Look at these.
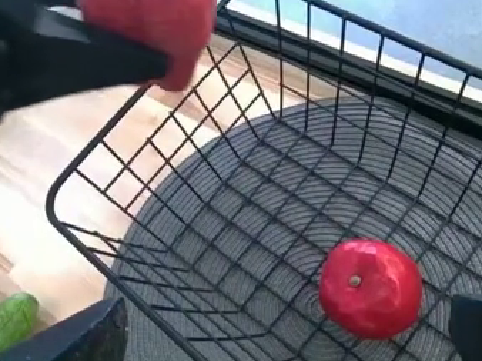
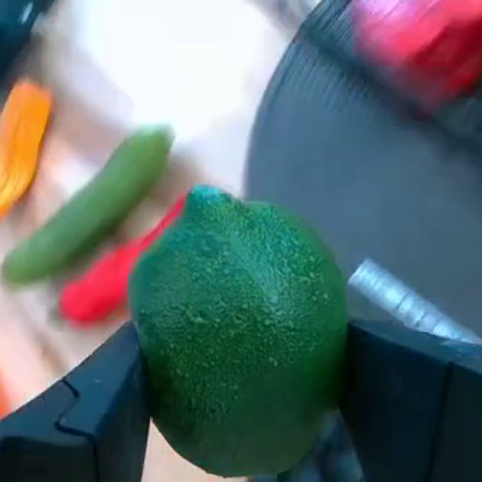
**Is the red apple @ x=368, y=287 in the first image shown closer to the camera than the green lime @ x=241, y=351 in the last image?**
no

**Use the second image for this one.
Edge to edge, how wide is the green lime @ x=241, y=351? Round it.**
approx. 4 centimetres

